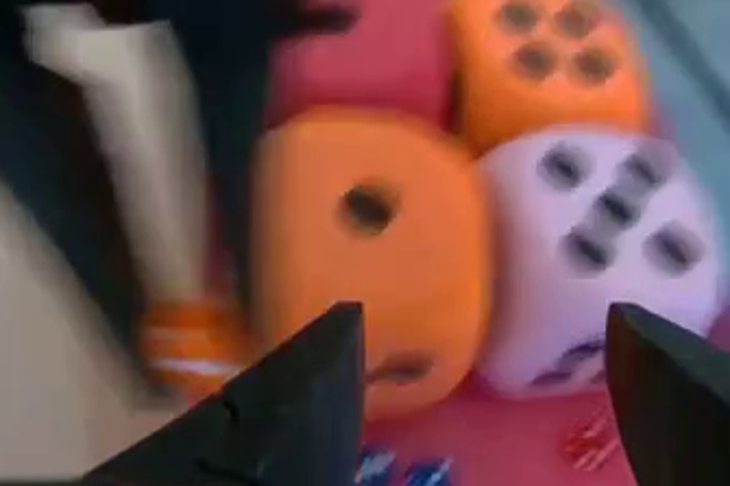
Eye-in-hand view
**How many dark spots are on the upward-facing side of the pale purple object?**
Five spots

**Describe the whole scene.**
Chunky rounded dice in orange and pale purple sit close together on a pinkish-red surface, with small shiny blue and red pieces near the bottom. Dark gripper fingers reach in from the lower edge. On the left is a blurry pale object with an orange end, next to a dark area.

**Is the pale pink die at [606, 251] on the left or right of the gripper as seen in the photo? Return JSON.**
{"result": "right"}

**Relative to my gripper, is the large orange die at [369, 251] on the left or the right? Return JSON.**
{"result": "left"}

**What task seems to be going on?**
Probably picking up one of the items

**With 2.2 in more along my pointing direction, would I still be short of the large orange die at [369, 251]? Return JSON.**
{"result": true}

